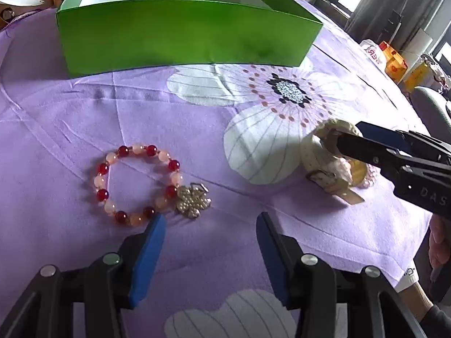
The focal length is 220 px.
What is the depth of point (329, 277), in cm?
6.1
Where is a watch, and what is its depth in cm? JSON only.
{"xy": [323, 158], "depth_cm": 16.6}
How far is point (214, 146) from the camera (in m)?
0.170
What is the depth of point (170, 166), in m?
0.150
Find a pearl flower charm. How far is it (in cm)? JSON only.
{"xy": [193, 201], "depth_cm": 13.8}
